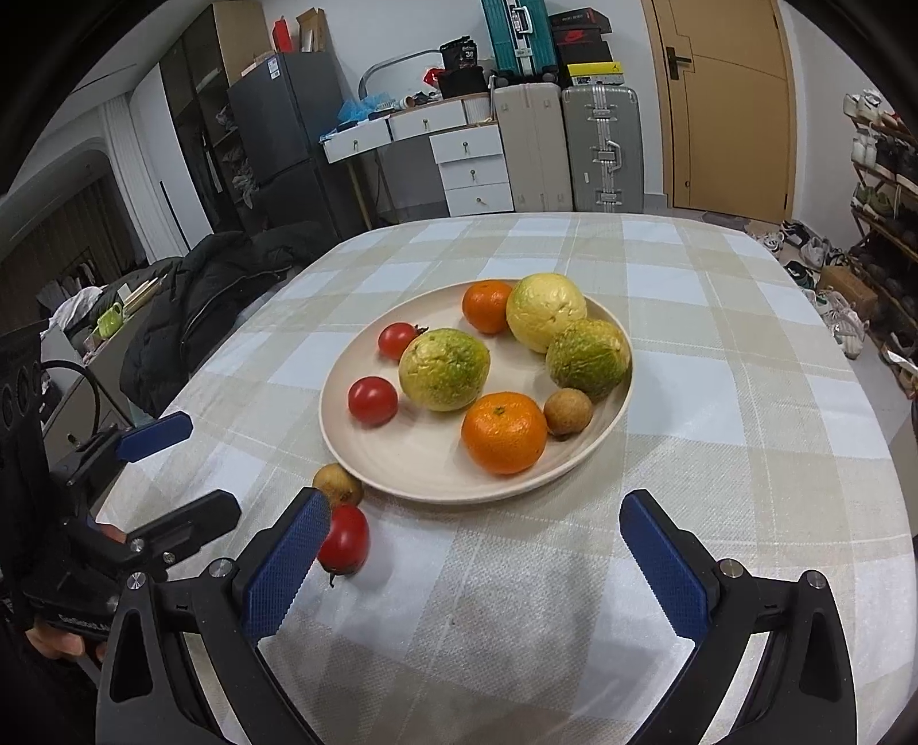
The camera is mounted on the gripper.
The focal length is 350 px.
Prompt: Is the tomato at (371, 396) small enough across to fit a 6.9 cm opening? Answer yes or no.
Response: Yes.

Prompt: dist the small brown fruit at (568, 407) to the tomato at (371, 396)?
Response: 12.1 cm.

Prompt: Quick check: how far is the plate at (416, 456) from the dark jacket at (199, 301)?
Response: 72.8 cm.

